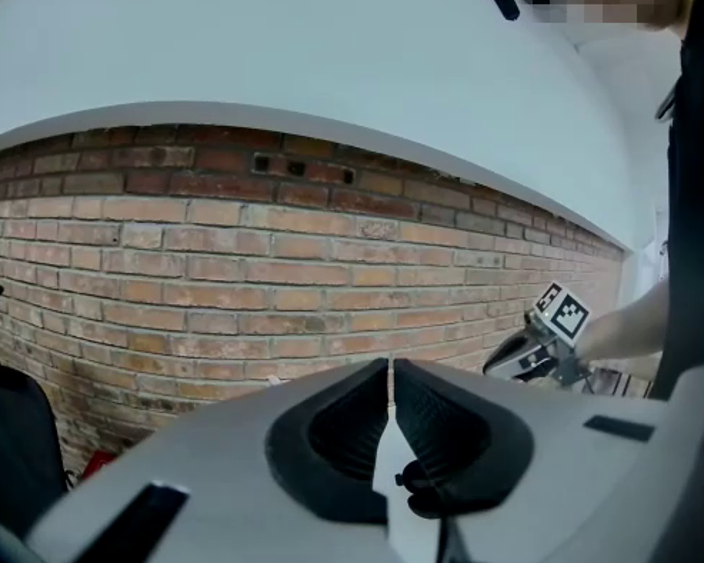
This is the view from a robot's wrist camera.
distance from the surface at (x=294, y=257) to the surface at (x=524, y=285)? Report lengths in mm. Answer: 852
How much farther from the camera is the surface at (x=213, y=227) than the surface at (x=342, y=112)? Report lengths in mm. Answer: 114
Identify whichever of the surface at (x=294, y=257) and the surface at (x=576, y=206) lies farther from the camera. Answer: surface at (x=576, y=206)
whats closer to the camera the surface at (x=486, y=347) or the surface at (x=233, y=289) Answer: surface at (x=233, y=289)
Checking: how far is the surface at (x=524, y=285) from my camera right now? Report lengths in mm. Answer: 706
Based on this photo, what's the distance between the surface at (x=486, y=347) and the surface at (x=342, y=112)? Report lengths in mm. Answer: 839
